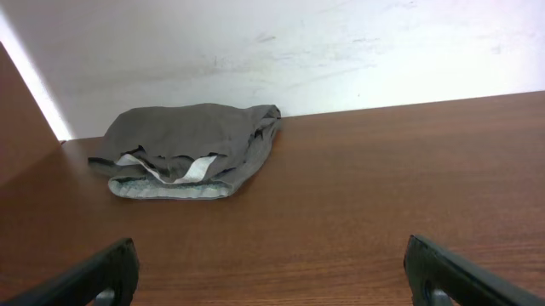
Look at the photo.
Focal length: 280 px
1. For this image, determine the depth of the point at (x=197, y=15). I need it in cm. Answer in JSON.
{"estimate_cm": 53}
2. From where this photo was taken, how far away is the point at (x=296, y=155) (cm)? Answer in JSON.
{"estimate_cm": 48}
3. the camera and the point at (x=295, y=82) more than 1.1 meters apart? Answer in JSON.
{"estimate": false}
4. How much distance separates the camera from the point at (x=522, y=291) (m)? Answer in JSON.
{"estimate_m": 0.06}
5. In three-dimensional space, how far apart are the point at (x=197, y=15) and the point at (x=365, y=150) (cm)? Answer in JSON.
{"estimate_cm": 41}
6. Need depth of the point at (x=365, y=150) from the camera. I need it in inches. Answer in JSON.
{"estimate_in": 18}
